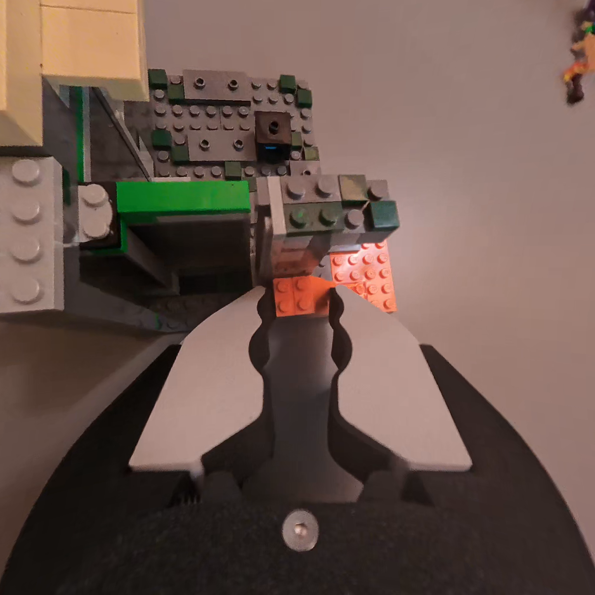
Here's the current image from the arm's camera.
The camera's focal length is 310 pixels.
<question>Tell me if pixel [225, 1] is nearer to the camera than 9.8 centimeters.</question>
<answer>nope</answer>
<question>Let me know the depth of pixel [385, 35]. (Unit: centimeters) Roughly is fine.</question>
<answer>about 19 centimeters</answer>
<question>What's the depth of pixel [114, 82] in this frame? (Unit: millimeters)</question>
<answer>about 70 millimeters</answer>
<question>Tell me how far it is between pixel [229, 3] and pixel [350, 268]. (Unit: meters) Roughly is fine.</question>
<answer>about 0.16 meters</answer>
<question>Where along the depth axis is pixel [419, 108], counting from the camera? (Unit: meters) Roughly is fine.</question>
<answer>about 0.19 meters</answer>
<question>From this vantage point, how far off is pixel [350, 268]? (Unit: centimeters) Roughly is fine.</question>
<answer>about 15 centimeters</answer>
